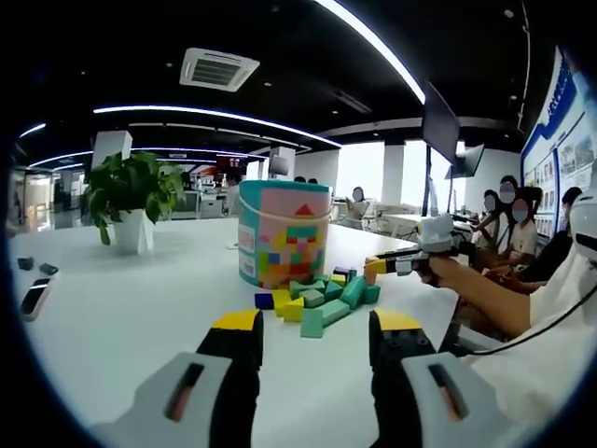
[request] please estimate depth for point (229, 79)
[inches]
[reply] 77.1 inches.
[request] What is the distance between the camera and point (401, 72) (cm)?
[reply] 164.6 centimeters.
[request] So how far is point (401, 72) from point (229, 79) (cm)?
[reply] 225.0 centimeters.
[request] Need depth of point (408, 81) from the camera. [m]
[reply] 1.805 meters.
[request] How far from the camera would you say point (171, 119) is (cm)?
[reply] 349.7 centimeters.
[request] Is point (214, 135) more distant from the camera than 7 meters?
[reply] Nope.
